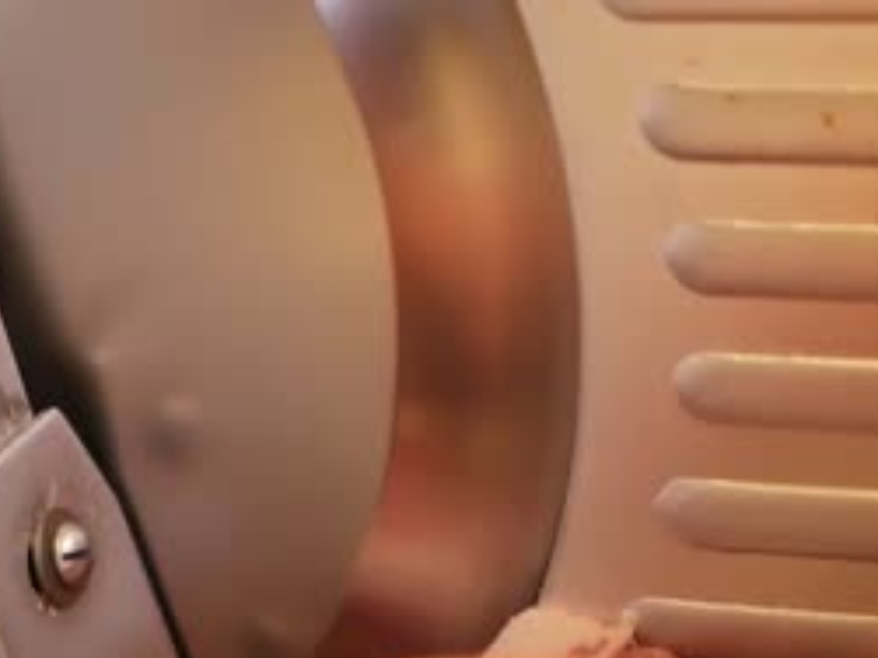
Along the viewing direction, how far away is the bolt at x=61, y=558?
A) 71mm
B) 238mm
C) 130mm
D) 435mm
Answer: D)
